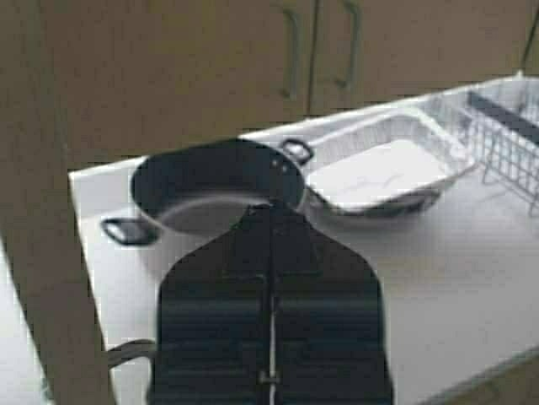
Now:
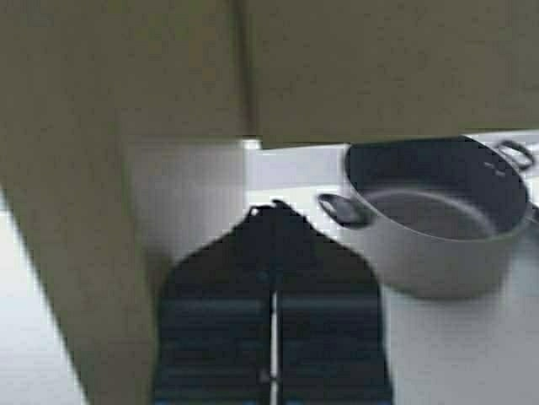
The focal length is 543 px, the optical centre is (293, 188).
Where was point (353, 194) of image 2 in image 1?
[138, 213]
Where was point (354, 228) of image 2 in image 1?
[144, 245]
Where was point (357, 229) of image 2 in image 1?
[148, 245]
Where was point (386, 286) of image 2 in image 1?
hidden
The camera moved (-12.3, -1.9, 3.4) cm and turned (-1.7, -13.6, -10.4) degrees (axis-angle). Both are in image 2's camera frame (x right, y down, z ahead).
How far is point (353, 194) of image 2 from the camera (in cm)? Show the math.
Same point in image 1: (138, 213)
Lens distortion: small
Corrected for the turn = (138, 213) rotated by (1.7, 13.6, 10.4) degrees = (270, 180)
Shift in x = 270 − 353 = -83 px
Pixels from centre = 270 − 293 = -23 px
Depth = (focal length × move right − pixels from centre × move ahead) / shift = (543 × (-12.3) − (-23) × 3.4) / (-83) = (-6678.9 − (-78.2)) / (-83) = -6600.7 / (-83) = 79.5 cm
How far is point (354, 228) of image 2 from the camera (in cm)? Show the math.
Same point in image 1: (144, 245)
Lens distortion: small
Corrected for the turn = (144, 245) rotated by (1.7, 13.6, 10.4) degrees = (270, 212)
Shift in x = 270 − 354 = -84 px
Pixels from centre = 270 − 293 = -23 px
Depth = (focal length × move right − pixels from centre × move ahead) / shift = (543 × (-12.3) − (-23) × 3.4) / (-84) = (-6678.9 − (-78.2)) / (-84) = -6600.7 / (-84) = 78.6 cm
